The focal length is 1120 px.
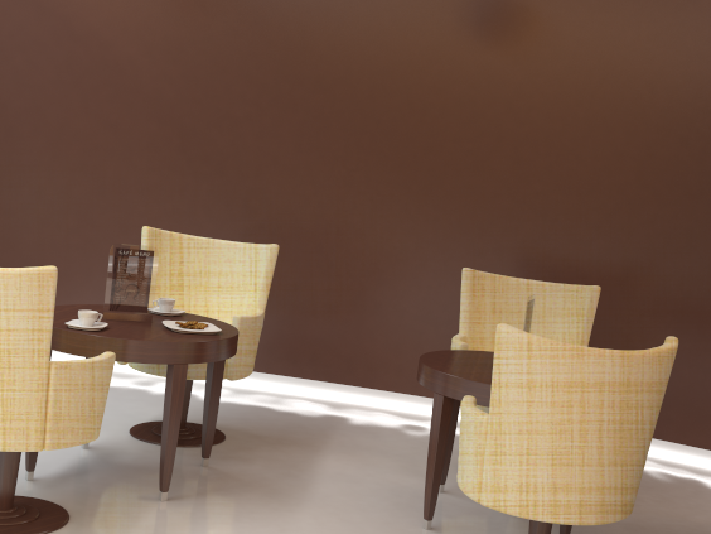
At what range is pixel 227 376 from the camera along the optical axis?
5.60 metres

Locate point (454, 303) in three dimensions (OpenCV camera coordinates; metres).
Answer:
(0.61, 0.22, 6.82)

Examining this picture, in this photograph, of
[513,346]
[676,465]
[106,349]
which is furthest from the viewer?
[676,465]

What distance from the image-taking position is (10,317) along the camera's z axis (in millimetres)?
3926

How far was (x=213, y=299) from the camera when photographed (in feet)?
19.9

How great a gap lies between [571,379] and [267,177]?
3607 mm

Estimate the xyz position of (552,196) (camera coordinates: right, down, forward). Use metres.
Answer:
(1.18, -0.42, 6.61)

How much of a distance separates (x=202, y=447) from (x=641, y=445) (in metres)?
2.23

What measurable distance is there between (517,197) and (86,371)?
130 inches

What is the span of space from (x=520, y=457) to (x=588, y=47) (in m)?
3.39

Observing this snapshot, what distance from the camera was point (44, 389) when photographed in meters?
4.02

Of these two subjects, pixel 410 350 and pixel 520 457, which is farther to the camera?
pixel 410 350

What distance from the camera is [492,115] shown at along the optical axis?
6.69 meters

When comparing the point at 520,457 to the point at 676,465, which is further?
the point at 676,465

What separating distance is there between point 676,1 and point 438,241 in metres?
1.99

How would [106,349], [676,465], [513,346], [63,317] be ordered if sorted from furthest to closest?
[676,465], [63,317], [106,349], [513,346]

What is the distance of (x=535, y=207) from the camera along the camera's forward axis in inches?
262

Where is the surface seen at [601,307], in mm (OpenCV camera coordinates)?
(1464, 240, 6545)

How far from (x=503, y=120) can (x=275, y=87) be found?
1.42 m

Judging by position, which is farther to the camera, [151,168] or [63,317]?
[151,168]

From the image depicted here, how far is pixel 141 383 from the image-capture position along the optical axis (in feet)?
22.6

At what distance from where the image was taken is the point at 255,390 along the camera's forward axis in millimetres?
7030

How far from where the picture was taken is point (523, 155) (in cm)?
665
